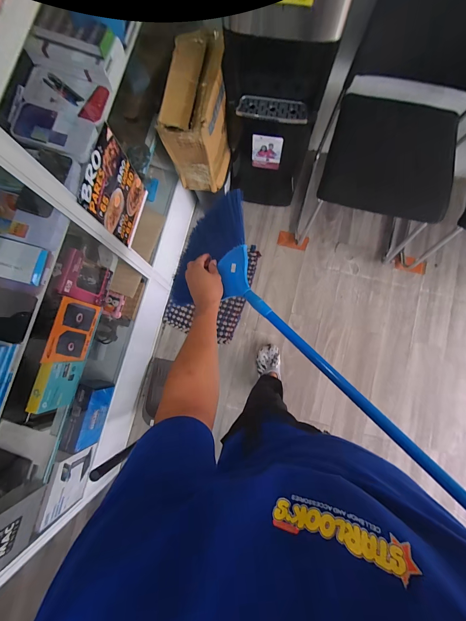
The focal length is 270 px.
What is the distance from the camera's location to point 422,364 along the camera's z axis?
131.6cm

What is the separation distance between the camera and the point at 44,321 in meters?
0.631

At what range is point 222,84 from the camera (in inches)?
32.87

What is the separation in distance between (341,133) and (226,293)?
1.194 m

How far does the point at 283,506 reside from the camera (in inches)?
8.14

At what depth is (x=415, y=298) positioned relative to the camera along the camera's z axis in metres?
1.347

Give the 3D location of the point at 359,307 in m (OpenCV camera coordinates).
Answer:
(0.633, -0.014, 1.372)

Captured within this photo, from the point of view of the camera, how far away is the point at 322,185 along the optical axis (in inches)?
59.26

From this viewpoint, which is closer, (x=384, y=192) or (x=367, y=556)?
(x=367, y=556)

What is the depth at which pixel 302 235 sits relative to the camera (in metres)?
1.309

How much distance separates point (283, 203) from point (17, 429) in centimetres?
139.5

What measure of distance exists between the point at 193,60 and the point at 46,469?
50.48 inches

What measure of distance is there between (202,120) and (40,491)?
1152 millimetres

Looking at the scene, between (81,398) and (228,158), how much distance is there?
103.1 centimetres

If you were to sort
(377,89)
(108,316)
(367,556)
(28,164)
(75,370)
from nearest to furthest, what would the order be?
(367,556) → (28,164) → (75,370) → (108,316) → (377,89)

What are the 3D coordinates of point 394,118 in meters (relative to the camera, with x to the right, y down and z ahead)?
(0.707, -0.839, 1.199)

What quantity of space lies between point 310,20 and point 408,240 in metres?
0.837

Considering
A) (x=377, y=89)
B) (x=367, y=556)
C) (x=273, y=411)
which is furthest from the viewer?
(x=377, y=89)

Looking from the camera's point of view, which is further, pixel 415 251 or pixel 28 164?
pixel 415 251

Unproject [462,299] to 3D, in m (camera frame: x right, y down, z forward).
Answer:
(1.106, -0.054, 1.323)

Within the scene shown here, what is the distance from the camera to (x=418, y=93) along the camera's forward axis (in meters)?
1.077

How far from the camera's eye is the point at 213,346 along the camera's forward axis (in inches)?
20.32

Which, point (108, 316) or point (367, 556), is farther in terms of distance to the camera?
point (108, 316)
